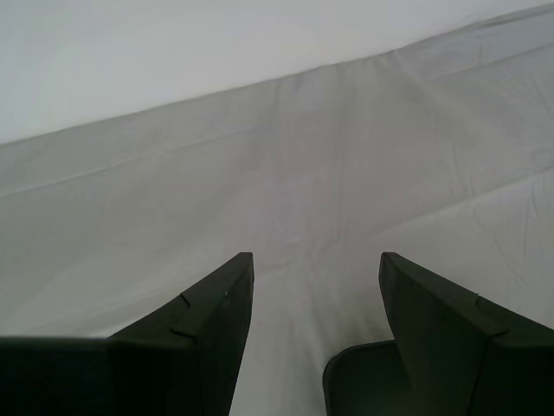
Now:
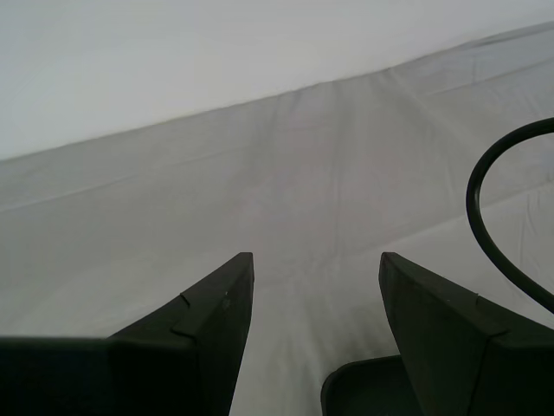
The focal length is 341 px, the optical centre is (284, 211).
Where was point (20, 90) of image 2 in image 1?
[16, 72]
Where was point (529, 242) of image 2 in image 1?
[532, 227]
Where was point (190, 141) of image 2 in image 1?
[190, 126]
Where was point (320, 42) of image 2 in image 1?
[323, 22]
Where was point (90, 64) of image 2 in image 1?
[87, 46]
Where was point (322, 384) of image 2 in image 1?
[324, 368]
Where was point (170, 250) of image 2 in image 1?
[172, 236]
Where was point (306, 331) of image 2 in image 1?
[308, 316]
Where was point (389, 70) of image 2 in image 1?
[393, 52]
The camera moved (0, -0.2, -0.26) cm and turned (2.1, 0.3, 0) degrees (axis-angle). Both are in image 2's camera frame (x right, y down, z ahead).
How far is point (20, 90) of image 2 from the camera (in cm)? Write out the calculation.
Match in image 1: (16, 72)
Lens distortion: small
Without the rotation = (16, 72) rotated by (-2.1, -0.3, 0) degrees = (17, 86)
Disparity in y = 86 - 90 = -4 px, too small to triangulate
Depth by eye ≈ 28.3 cm
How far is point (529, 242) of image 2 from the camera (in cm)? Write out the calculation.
Match in image 1: (532, 227)
Lens distortion: small
Without the rotation = (532, 227) rotated by (-2.1, -0.3, 0) degrees = (530, 239)
Disparity in y = 239 - 242 = -3 px, too small to triangulate
Depth by eye ≈ 34.4 cm
